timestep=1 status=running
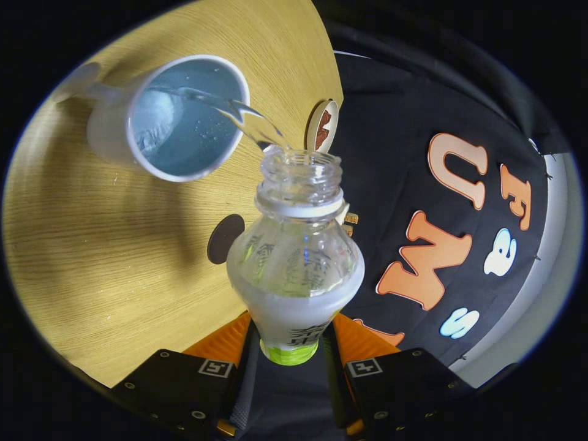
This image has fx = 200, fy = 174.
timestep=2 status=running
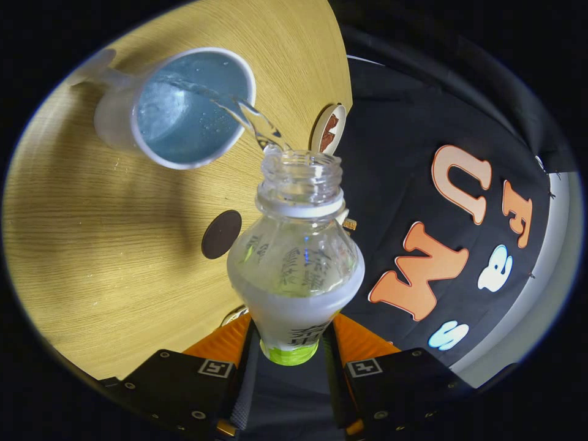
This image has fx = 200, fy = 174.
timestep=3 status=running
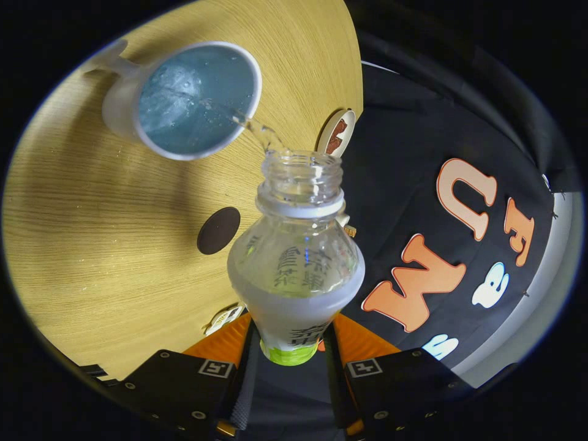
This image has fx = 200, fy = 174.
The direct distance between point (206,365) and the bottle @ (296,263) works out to 68 millimetres.
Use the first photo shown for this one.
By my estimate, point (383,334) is 652 millimetres from the camera.
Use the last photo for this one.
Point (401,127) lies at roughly 692 millimetres from the camera.
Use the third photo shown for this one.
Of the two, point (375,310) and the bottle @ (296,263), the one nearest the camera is the bottle @ (296,263).
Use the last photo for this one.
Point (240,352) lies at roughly 80 millimetres from the camera.
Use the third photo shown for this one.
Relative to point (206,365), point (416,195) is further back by 587 millimetres.
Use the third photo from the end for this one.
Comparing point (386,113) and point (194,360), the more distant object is point (386,113).
